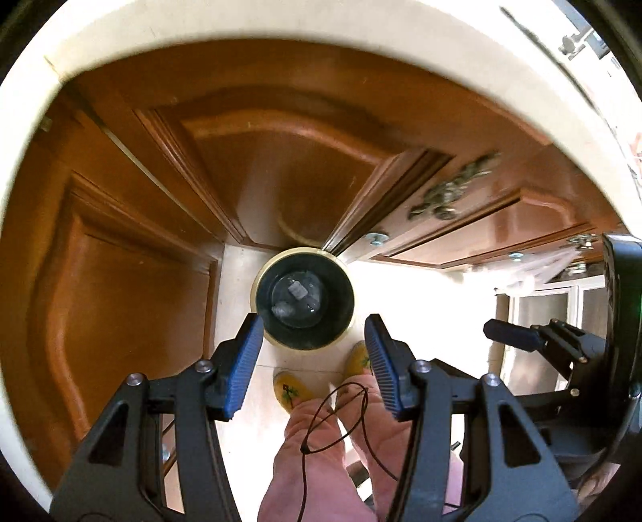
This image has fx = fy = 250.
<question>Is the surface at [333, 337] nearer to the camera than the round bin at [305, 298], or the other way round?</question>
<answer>surface at [333, 337]</answer>
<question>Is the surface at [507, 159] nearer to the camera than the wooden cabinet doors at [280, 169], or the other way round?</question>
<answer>surface at [507, 159]</answer>
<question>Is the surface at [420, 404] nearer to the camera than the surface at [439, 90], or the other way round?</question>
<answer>surface at [420, 404]</answer>
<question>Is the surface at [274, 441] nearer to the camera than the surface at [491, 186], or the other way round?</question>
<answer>surface at [491, 186]</answer>
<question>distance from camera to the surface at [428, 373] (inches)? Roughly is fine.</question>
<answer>3</answer>
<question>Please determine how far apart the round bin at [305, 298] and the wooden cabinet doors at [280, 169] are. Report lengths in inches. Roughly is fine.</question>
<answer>22</answer>
